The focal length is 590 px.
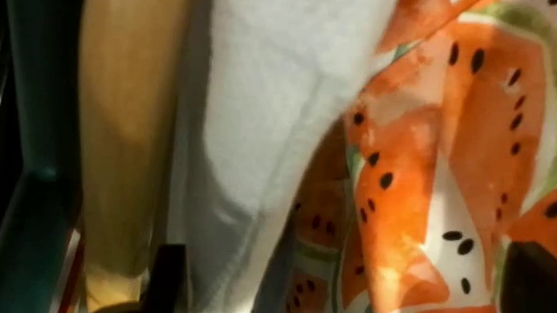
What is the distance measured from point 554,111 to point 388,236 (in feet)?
0.24

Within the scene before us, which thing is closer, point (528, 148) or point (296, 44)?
point (296, 44)

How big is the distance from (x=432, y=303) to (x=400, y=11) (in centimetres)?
11.0

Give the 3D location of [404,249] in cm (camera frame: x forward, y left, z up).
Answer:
(22.7, -4.8, -3.6)

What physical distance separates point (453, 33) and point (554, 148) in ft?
0.19

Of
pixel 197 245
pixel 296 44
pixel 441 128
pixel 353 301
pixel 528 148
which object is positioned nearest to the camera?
pixel 296 44

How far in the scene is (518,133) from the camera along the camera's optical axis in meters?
0.20

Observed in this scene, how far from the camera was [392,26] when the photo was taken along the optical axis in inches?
8.86

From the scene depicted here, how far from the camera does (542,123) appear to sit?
7.63 inches

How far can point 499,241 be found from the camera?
0.20m

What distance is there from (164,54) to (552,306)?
4.08 inches

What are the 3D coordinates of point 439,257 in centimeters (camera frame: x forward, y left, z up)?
(22.3, -6.0, -3.8)

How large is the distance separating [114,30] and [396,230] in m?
0.15

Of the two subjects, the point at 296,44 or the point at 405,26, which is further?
the point at 405,26

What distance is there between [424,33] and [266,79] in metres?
0.12

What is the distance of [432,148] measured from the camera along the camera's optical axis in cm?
22.2

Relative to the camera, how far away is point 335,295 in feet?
1.02

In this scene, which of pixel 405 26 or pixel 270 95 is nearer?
pixel 270 95

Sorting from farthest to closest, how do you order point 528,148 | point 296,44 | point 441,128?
point 441,128 > point 528,148 > point 296,44

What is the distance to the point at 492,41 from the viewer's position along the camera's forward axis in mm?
222

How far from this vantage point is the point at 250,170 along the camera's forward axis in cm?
12.9

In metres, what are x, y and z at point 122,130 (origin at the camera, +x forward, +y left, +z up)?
(0.127, 0.034, 0.006)

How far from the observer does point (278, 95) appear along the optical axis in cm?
11.7
